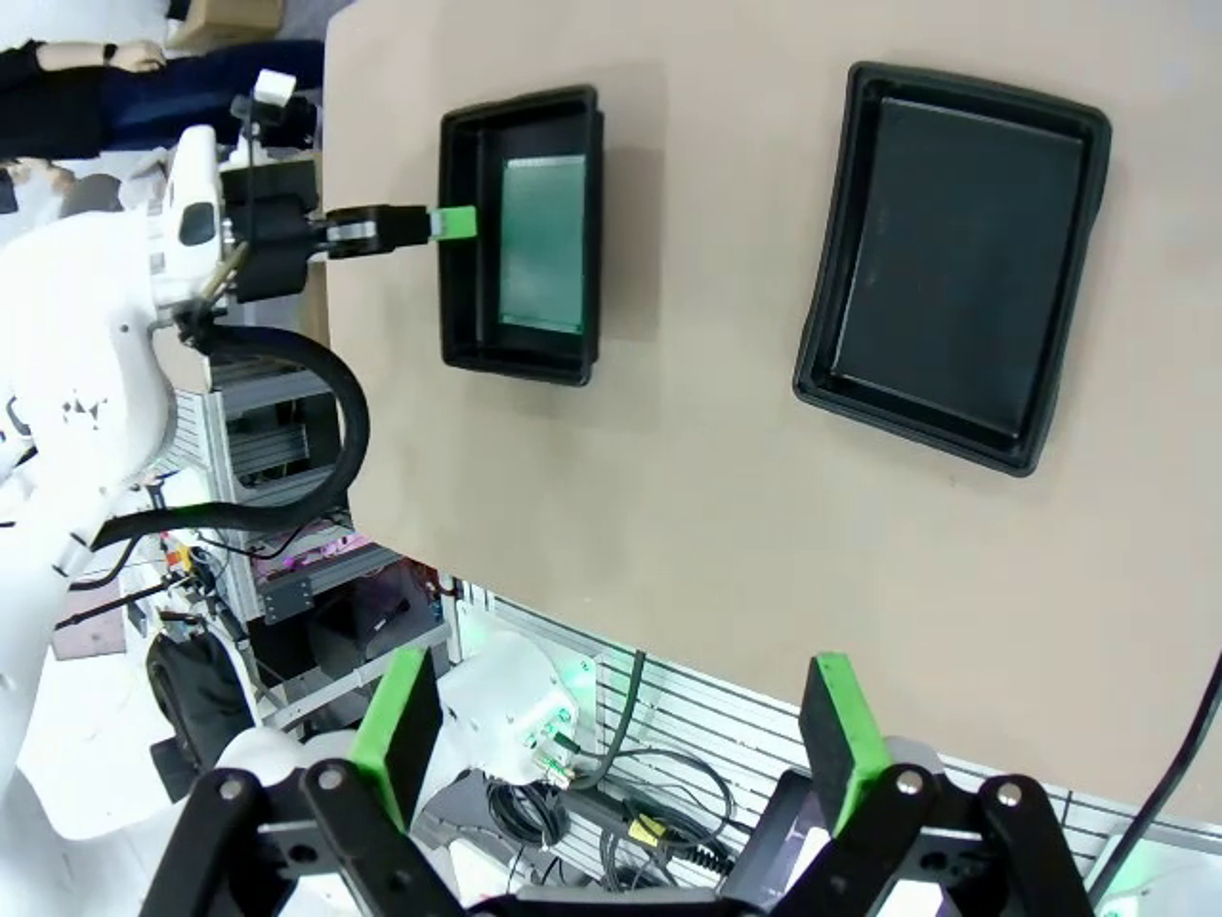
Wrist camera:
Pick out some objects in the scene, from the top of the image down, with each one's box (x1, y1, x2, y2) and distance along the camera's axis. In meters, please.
- black plastic tray: [794, 63, 1111, 476]; 0.309 m
- black plastic tray: [437, 86, 603, 386]; 0.476 m
- green rectangular sheet: [498, 155, 586, 334]; 0.442 m

